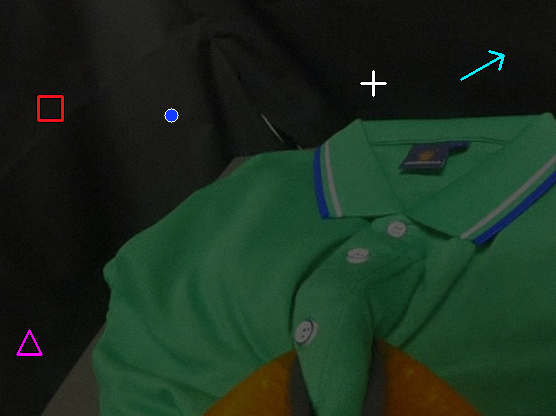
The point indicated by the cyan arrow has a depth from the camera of 65.6cm.
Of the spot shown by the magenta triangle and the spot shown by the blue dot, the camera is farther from the spot shown by the blue dot.
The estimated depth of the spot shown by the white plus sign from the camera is 86.8cm.
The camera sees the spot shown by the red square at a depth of 69.7cm.
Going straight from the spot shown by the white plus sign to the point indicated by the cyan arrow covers 30.5cm.
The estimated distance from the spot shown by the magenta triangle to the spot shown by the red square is 53.3cm.
